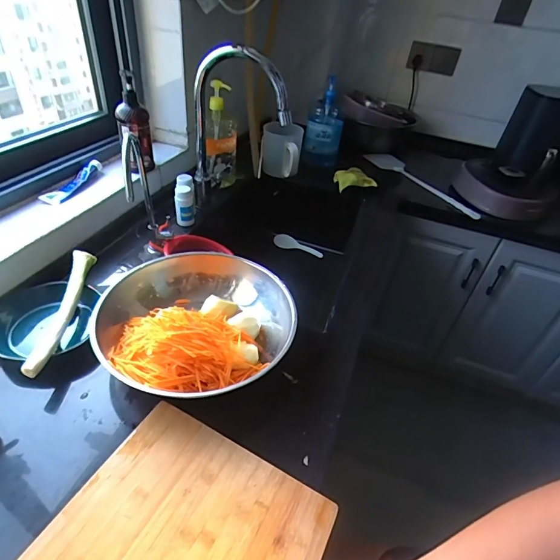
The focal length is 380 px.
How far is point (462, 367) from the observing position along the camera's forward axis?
147.3 centimetres

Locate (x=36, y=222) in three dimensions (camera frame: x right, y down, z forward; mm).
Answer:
(-462, -108, 719)

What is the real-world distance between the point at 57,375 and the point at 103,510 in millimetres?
259

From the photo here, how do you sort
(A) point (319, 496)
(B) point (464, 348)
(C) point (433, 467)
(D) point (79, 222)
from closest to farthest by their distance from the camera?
1. (A) point (319, 496)
2. (D) point (79, 222)
3. (B) point (464, 348)
4. (C) point (433, 467)

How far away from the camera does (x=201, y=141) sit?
0.911 m

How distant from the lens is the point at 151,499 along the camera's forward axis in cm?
43.5

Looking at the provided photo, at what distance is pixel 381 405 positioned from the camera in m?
1.723

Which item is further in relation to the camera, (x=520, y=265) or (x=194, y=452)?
(x=520, y=265)

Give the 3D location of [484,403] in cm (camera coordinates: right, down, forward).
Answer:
(83.4, 50.6, 154.9)

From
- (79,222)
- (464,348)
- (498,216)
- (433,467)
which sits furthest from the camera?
(433,467)

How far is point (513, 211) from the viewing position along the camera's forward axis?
1139 millimetres

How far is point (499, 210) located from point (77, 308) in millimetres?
1166

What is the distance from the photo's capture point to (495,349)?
1.271m

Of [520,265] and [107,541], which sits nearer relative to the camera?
[107,541]

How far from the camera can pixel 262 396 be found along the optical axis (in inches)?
22.79

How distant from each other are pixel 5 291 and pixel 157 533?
1.568ft

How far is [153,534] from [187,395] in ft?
0.492

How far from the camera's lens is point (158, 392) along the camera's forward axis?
487 mm

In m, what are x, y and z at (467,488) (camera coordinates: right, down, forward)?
(0.887, 0.984, 1.789)

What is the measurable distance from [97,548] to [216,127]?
3.084 ft

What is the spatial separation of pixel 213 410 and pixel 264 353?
134 mm

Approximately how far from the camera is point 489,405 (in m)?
1.545

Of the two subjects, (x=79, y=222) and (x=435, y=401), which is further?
(x=435, y=401)
